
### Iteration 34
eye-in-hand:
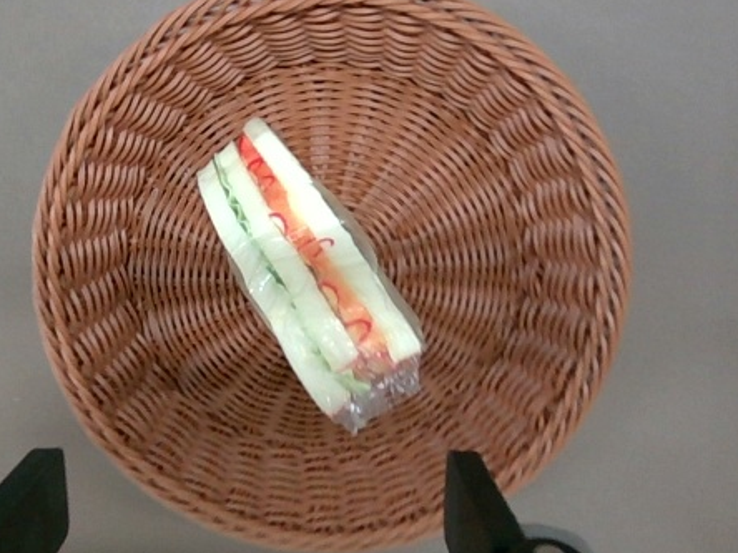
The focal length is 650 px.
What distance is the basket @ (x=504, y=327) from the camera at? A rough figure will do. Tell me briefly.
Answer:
Somewhere near 37 cm.

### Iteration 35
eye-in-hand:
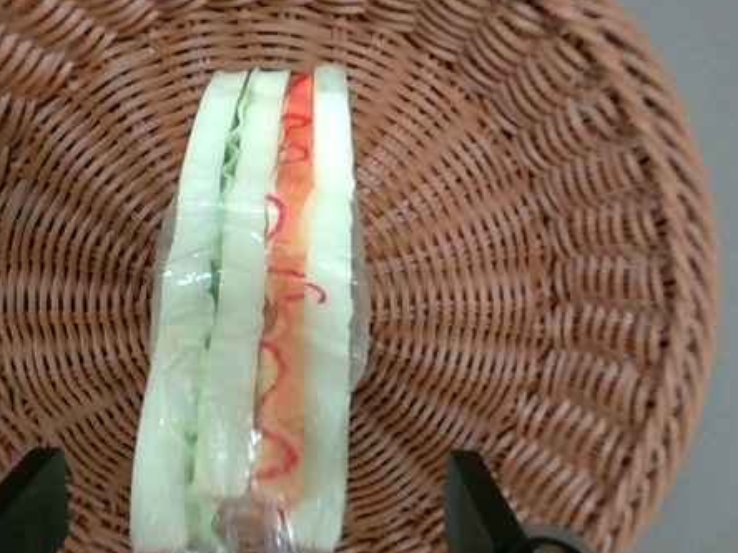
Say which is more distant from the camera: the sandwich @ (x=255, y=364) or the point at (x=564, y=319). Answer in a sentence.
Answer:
The point at (x=564, y=319) sits farther back.
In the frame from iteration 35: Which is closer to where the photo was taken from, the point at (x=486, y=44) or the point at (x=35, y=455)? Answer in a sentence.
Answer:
That would be the point at (x=35, y=455).
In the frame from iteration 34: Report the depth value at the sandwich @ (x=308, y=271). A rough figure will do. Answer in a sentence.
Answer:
I'd say 27 cm.

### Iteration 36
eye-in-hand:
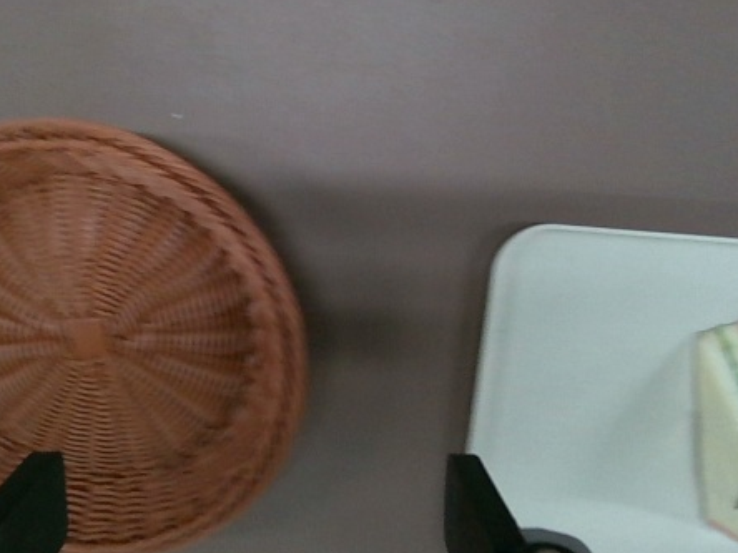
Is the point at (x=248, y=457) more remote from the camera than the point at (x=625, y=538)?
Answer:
No
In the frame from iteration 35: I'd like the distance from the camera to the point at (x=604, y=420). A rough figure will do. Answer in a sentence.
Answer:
The camera is 24 cm from the point at (x=604, y=420).
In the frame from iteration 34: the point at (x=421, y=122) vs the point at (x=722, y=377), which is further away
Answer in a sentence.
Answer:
The point at (x=722, y=377) sits farther back.
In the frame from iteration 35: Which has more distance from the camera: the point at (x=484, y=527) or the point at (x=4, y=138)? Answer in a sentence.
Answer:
The point at (x=4, y=138), it's more distant.
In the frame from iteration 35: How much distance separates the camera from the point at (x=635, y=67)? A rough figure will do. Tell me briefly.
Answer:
Estimated at 20 cm.
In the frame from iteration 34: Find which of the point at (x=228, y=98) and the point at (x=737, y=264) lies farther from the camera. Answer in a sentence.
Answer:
The farther one is the point at (x=737, y=264).
